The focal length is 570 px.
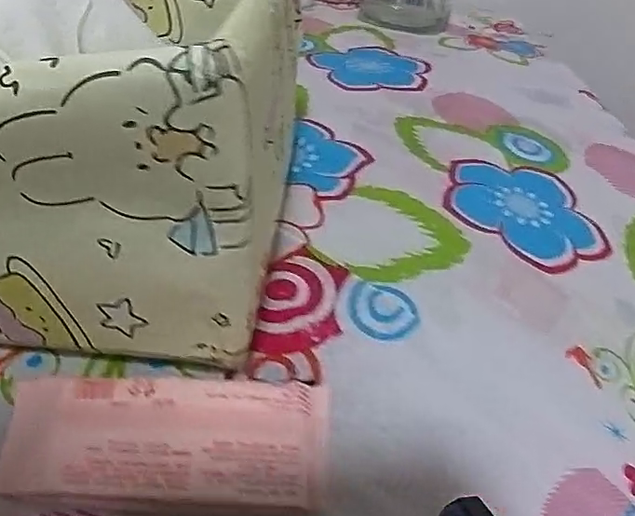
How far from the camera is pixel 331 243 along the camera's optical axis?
8.69 inches

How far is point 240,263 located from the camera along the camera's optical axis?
0.14m

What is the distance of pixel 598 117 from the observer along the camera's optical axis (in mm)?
357

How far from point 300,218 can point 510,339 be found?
3.77 inches

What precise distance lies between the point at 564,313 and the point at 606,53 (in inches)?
21.50

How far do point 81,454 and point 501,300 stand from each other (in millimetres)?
151

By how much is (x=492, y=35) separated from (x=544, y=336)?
372 mm

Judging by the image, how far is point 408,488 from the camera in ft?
0.47

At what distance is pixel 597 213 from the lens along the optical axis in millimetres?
258

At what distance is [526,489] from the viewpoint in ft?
0.47

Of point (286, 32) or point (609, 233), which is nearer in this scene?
point (286, 32)

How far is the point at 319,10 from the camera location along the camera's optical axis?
0.49m

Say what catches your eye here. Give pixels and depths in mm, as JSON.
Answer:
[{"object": "pink packet", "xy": [163, 448], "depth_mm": 137}, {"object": "fabric box", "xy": [23, 206], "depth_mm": 124}]

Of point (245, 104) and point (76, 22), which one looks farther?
point (76, 22)

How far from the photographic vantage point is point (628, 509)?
139 mm

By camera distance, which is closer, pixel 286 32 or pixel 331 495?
pixel 331 495

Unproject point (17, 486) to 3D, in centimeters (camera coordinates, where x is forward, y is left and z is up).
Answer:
(13.0, 8.0, -6.1)

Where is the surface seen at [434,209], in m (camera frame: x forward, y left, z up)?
(0.245, -0.051, 0.022)
